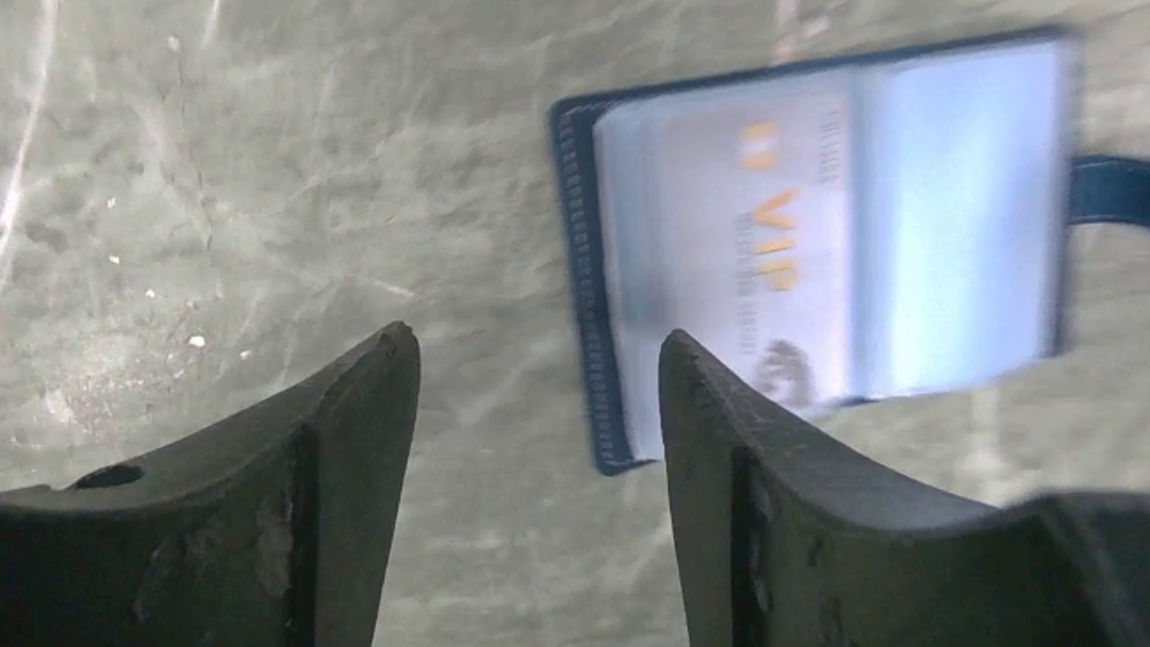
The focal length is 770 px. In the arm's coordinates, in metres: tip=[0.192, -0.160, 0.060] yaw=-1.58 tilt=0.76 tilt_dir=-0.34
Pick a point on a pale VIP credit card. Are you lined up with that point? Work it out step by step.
Pale VIP credit card: at (750, 155)
Spot straight below the gripper: (487, 282)
Offset right in the image ≈ 0.063 m
Offset up in the image ≈ 0.034 m
Image right, in the arm's axes = (cos(yaw), sin(yaw)) = (cos(-1.58), sin(-1.58)) = (-0.009, -1.000)
Image up, in the arm's axes = (-sin(yaw), cos(yaw)) = (1.000, -0.009)
Move = offset right * image right + offset up * image up = 0.063 * (-0.009, -1.000) + 0.034 * (1.000, -0.009) = (0.033, -0.063) m
Target = tip + move = (0.192, -0.160) + (0.033, -0.063) = (0.225, -0.223) m
Distance to move = sqrt(0.033^2 + (-0.063)^2) = 0.071 m
Lined up (within 0.02 m)? 0.071 >= 0.02, so no
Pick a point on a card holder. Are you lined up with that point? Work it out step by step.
Card holder: at (938, 288)
Spot straight below the gripper: (487, 282)
Offset right in the image ≈ 0.124 m
Offset up in the image ≈ -0.005 m
Image right, in the arm's axes = (cos(yaw), sin(yaw)) = (cos(-1.58), sin(-1.58)) = (-0.009, -1.000)
Image up, in the arm's axes = (-sin(yaw), cos(yaw)) = (1.000, -0.009)
Move = offset right * image right + offset up * image up = 0.124 * (-0.009, -1.000) + (-0.005) * (1.000, -0.009) = (-0.006, -0.124) m
Target = tip + move = (0.192, -0.160) + (-0.006, -0.124) = (0.186, -0.284) m
Distance to move = sqrt((-0.006)^2 + (-0.124)^2) = 0.124 m
Lined up (within 0.02 m)? 0.124 >= 0.02, so no
